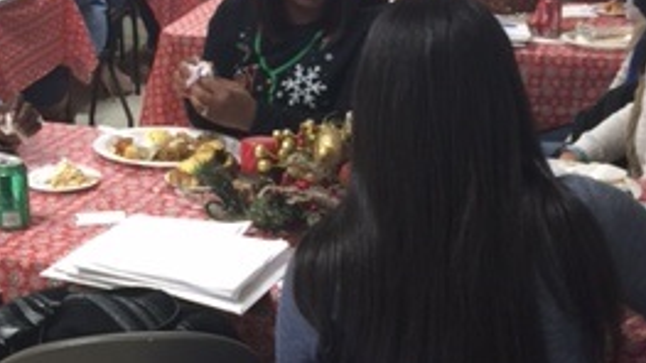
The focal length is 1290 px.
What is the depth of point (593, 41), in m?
3.449
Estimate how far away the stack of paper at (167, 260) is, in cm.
199.9
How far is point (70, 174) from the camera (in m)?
2.373
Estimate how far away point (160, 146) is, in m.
2.559
